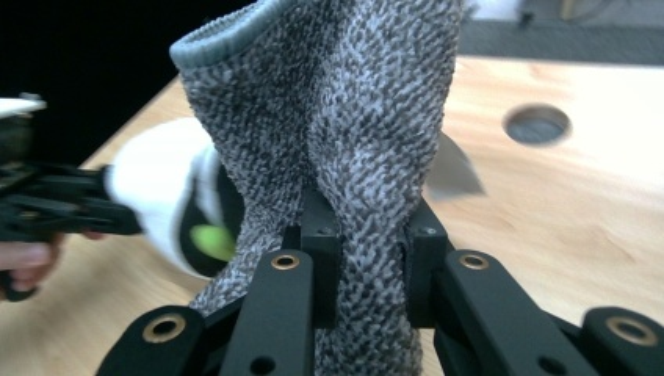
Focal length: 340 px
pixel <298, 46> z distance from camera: 0.088 m
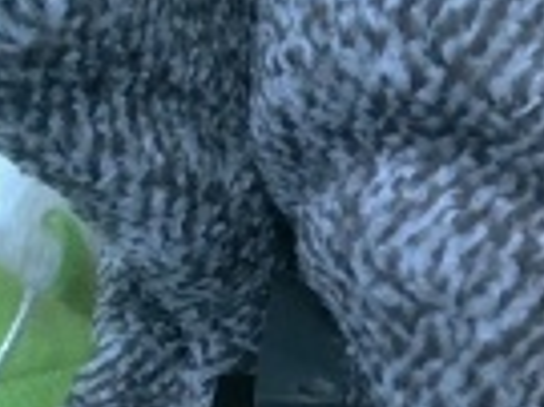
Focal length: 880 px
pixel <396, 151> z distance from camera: 0.081 m
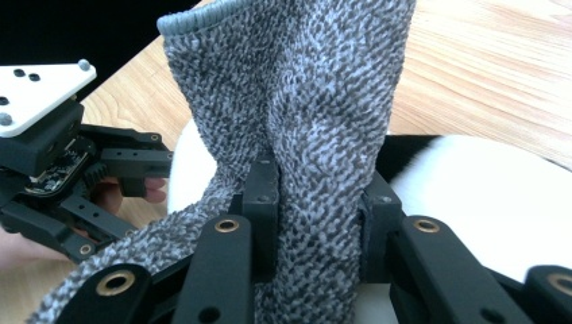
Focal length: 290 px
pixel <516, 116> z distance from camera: 0.219 m
